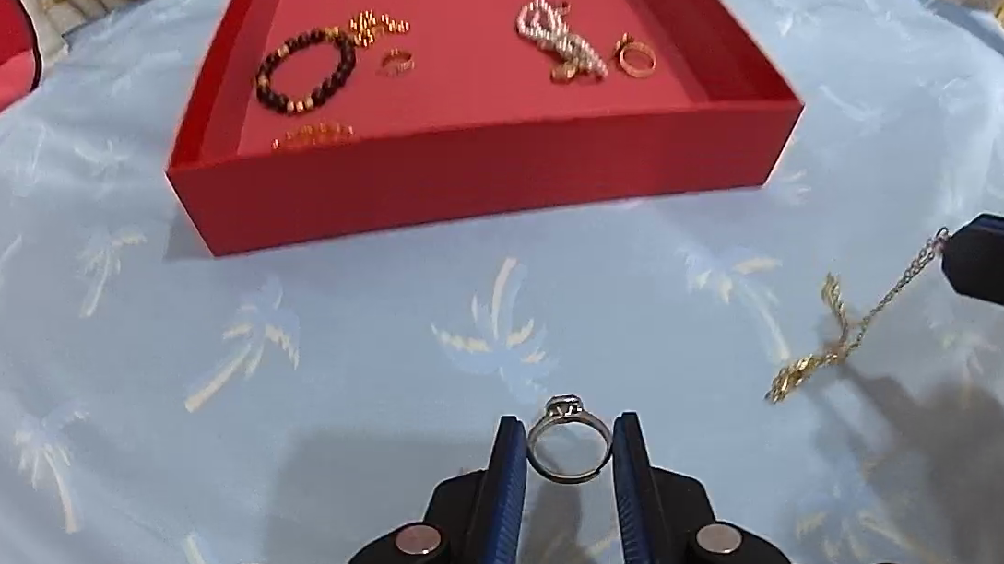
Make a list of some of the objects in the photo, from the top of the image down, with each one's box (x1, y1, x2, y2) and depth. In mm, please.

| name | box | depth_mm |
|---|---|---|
| black bead bracelet | [254, 28, 356, 115] | 241 |
| gold ring | [614, 33, 656, 78] | 288 |
| gold ring | [378, 47, 416, 76] | 271 |
| gold ring | [272, 122, 355, 151] | 233 |
| gold chain | [766, 228, 950, 404] | 191 |

